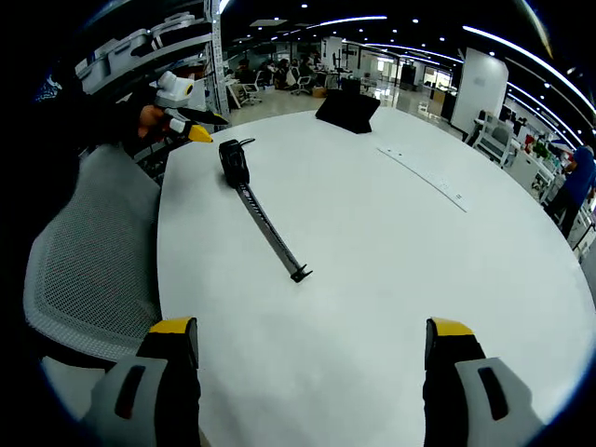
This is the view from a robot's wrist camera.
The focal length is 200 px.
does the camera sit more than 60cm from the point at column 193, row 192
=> No
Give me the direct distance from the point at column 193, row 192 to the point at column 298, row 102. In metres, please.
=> 4.158
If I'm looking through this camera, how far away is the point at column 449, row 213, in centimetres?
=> 33.1
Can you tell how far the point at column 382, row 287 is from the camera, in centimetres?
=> 23.8
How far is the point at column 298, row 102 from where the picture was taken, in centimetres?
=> 361.5
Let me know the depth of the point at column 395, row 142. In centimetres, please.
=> 55.1
